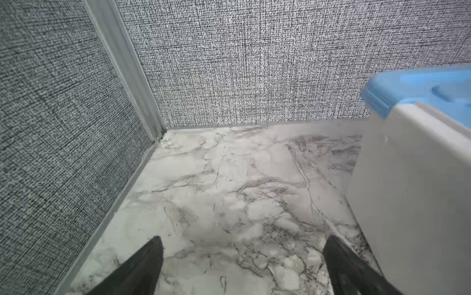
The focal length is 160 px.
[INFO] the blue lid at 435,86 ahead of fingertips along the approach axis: 10.8 centimetres.
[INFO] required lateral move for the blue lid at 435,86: Right.
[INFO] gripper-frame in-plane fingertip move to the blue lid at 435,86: 19.2 centimetres to the right, 6.9 centimetres up.
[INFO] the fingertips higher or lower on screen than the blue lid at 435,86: Lower.
